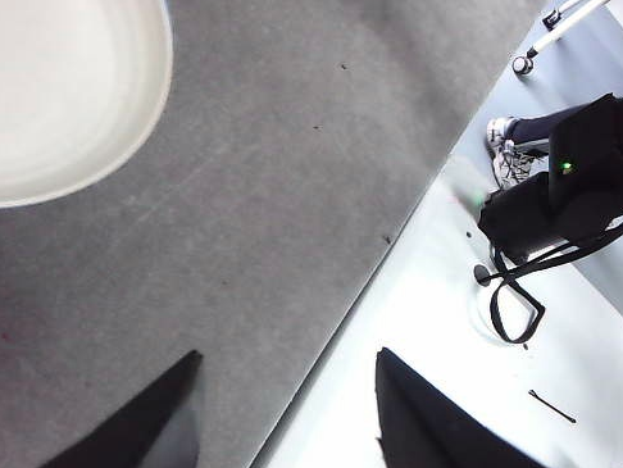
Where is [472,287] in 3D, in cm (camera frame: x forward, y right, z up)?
(49.4, 13.5, -4.5)

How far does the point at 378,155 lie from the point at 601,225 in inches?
7.42

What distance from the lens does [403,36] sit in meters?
0.580

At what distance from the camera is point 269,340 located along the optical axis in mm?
369

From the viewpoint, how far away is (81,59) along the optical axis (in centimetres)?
31.2

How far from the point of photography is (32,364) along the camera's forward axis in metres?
0.288

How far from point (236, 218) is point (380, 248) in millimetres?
124

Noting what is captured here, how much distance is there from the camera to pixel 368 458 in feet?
1.239

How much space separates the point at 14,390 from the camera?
0.917 feet

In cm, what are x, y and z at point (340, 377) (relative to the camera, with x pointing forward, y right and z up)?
(38.9, 1.9, -9.5)

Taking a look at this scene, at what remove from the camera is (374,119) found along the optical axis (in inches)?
20.00

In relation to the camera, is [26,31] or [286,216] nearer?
[26,31]

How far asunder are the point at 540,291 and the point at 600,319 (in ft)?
0.288

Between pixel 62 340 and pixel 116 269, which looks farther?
pixel 116 269

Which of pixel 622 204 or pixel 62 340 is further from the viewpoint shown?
pixel 622 204

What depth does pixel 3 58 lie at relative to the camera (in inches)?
11.33

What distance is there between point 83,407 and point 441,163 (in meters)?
0.371
